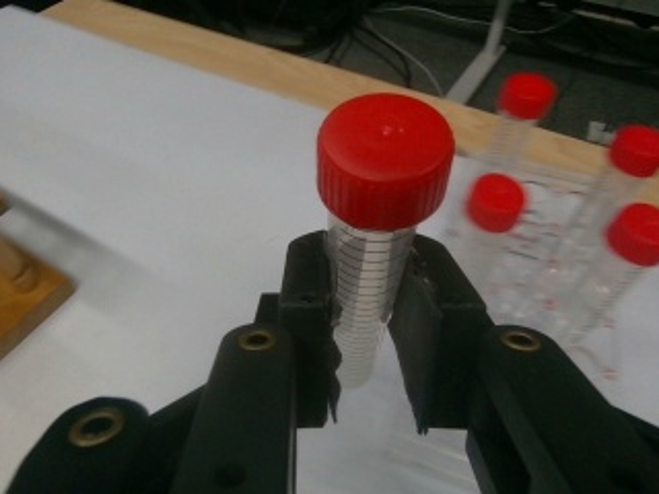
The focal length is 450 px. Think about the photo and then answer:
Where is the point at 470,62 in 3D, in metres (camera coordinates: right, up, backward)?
(0.500, 0.654, -1.595)

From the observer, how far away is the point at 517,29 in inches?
66.27

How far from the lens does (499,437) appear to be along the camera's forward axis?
0.07m

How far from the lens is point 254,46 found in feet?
1.68

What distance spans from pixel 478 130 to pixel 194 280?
0.29m

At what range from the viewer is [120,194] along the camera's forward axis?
0.34 meters

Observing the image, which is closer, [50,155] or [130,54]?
[50,155]

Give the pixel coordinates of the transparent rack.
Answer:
(544, 299)

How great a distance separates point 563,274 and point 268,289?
0.17 meters

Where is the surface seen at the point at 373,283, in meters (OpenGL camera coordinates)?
(0.008, -0.007, -0.083)

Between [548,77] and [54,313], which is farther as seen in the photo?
[548,77]

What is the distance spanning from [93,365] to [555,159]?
38.6 cm

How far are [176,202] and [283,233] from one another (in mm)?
87

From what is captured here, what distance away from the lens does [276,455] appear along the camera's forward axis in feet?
0.16

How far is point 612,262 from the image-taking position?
0.16m

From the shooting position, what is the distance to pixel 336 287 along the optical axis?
3.44 inches

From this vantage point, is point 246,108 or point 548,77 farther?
point 548,77

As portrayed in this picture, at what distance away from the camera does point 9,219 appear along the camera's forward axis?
1.056 feet
